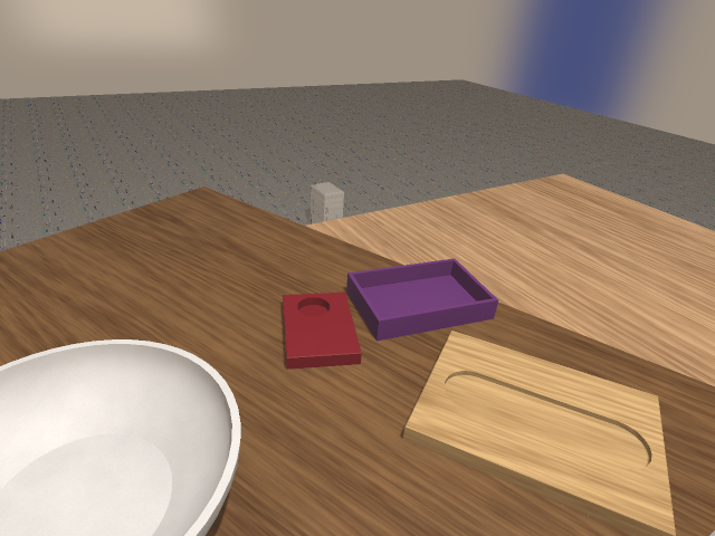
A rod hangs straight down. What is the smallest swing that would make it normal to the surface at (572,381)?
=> About 0 degrees
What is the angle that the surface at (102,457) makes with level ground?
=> About 0 degrees
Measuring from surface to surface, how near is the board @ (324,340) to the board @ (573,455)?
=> About 4.9 cm
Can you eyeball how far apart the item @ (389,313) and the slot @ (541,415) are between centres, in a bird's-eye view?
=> About 14.0 cm
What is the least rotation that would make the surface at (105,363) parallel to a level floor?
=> About 66 degrees
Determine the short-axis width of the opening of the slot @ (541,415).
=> About 3.6 cm
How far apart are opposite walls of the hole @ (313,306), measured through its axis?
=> About 2.6 cm
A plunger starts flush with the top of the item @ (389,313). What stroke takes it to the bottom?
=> About 1.6 cm
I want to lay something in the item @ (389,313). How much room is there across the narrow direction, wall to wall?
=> About 6.4 cm
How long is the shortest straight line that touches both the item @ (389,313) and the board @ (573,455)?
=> About 1.5 cm
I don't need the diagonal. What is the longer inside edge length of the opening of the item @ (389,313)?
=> About 9.9 cm
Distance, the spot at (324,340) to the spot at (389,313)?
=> About 6.9 cm
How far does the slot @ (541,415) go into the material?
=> About 0.4 cm
